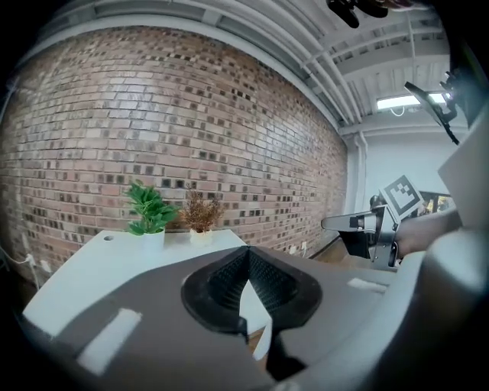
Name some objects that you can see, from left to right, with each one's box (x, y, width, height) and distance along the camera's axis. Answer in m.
1. green potted plant: [125, 180, 53, 70], 0.360 m
2. brown potted plant: [180, 187, 45, 60], 0.469 m

